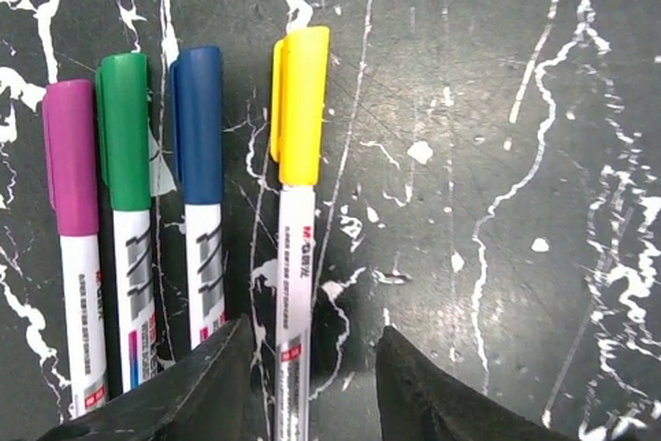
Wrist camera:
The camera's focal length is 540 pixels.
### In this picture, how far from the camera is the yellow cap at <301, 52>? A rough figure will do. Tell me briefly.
The yellow cap at <301, 52> is at a depth of 14 cm.

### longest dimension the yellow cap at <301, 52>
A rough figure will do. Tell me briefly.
The estimate for the length of the yellow cap at <301, 52> is 4 cm.

